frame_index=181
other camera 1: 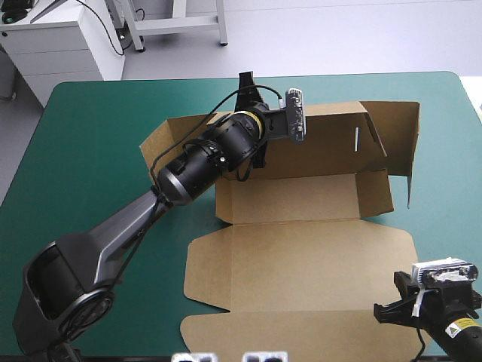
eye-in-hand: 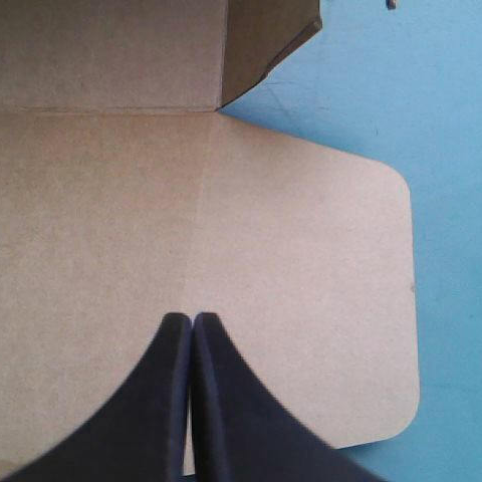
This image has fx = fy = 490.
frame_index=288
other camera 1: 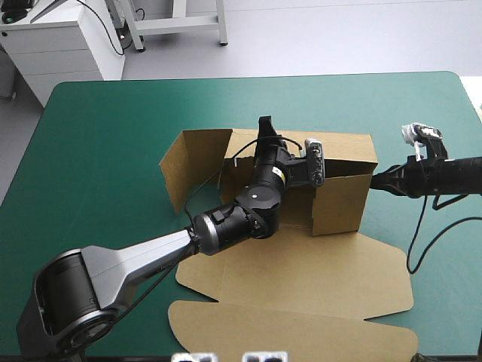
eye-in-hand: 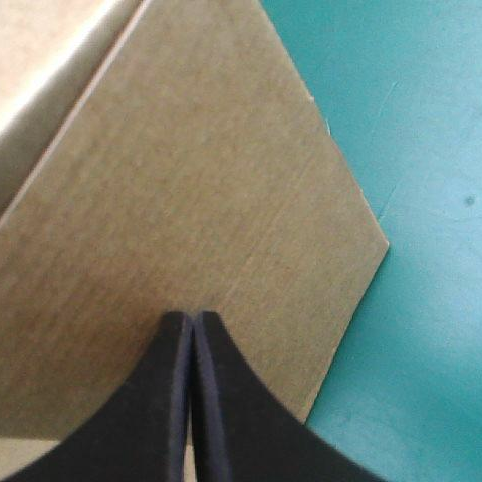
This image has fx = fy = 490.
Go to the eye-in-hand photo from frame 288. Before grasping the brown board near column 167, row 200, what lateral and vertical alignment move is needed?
Roughly 0.005 m to the left and 0.041 m up.
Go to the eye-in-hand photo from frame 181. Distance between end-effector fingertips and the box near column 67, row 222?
The gap is 0.164 m.
